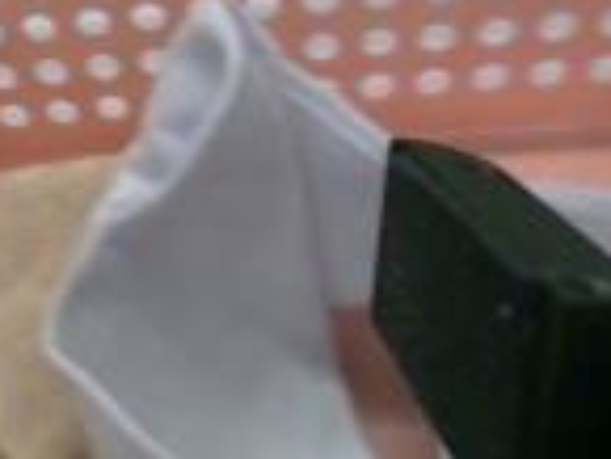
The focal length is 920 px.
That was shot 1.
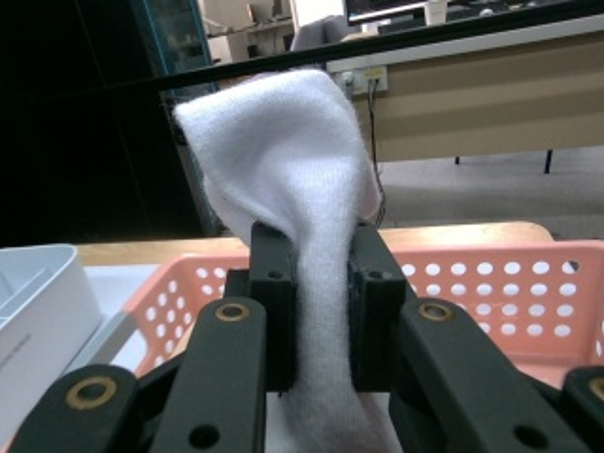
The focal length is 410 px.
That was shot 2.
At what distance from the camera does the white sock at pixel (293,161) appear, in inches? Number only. 3.6
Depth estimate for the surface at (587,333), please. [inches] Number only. 10.1
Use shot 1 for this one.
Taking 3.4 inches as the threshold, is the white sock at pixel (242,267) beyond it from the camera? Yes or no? yes
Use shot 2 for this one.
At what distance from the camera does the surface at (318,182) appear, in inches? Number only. 3.5
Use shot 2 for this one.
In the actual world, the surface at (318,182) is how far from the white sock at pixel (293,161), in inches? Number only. 0.3
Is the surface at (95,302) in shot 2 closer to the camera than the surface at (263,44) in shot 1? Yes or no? no
